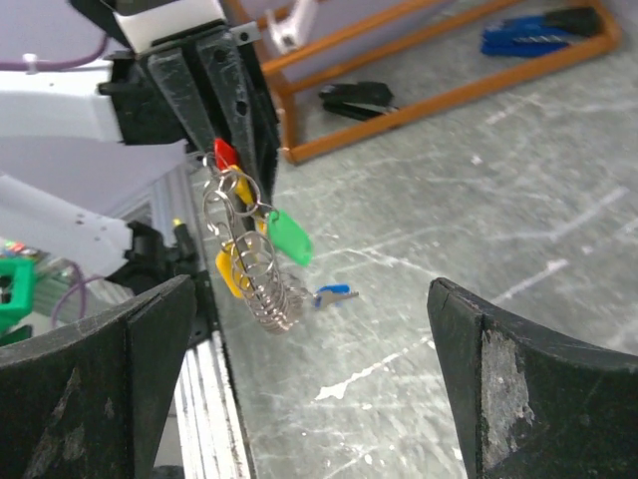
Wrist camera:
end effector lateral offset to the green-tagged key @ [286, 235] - 0.025m left.
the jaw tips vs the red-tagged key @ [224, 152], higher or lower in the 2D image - Lower.
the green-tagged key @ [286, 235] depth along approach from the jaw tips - 0.092m.
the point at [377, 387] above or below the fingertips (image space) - Below.
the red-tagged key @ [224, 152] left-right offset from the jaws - 0.063m left.
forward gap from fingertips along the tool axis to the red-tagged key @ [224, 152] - 0.120m.
